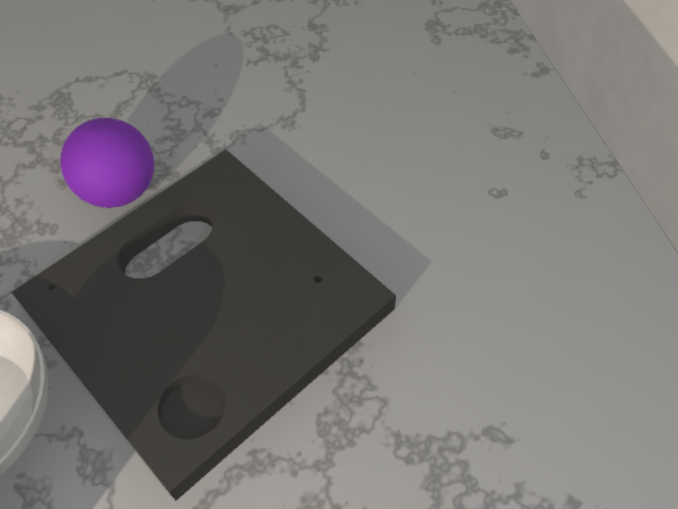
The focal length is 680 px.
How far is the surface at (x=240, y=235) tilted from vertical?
approximately 90 degrees
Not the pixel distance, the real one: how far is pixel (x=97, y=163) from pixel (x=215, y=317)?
approximately 13.9 centimetres
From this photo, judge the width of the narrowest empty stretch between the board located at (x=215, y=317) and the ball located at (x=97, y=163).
approximately 0.8 centimetres
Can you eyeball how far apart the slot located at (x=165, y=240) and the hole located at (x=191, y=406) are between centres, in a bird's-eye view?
approximately 12.8 centimetres
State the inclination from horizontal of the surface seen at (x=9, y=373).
approximately 0 degrees
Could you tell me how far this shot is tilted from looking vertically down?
approximately 34 degrees
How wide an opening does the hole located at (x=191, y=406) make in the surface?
approximately 4.2 centimetres
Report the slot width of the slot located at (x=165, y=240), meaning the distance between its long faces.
approximately 3.8 centimetres
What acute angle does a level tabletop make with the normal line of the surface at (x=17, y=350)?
approximately 42 degrees
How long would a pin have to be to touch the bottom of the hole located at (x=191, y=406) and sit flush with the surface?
approximately 1.0 centimetres
